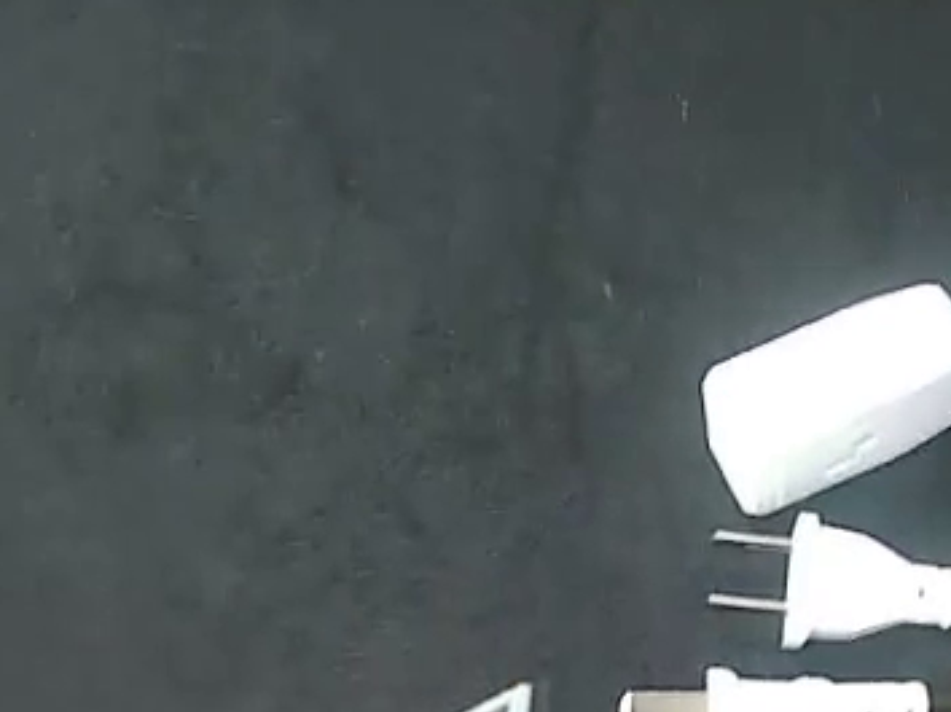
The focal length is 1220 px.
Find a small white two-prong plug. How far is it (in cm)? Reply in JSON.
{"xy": [855, 589], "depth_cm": 21.1}
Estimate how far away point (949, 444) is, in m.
0.226
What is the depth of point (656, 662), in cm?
22.0
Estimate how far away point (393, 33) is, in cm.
27.3
